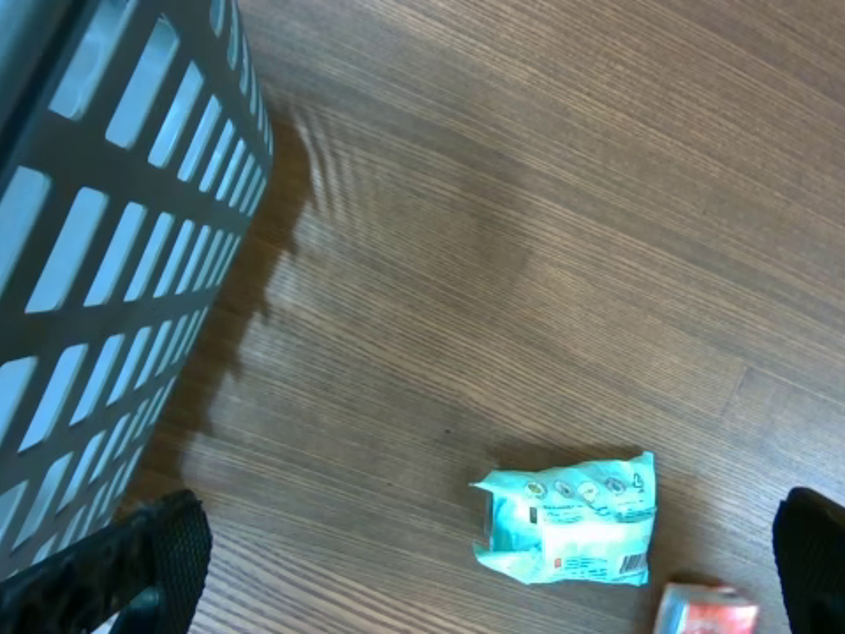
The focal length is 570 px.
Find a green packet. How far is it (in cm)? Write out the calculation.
Position in the image: (569, 522)
Endpoints: (486, 525), (653, 518)
Size in the image = sqrt((653 - 486)**2 + (525 - 518)**2) = 167 px
Real size ~ 9.8 cm
Distance from the camera = focal length * real size / size in the image = 570 * 9.8 / 167 = 33.4 cm
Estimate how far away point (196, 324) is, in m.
0.284
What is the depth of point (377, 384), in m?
0.333
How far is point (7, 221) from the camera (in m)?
0.087
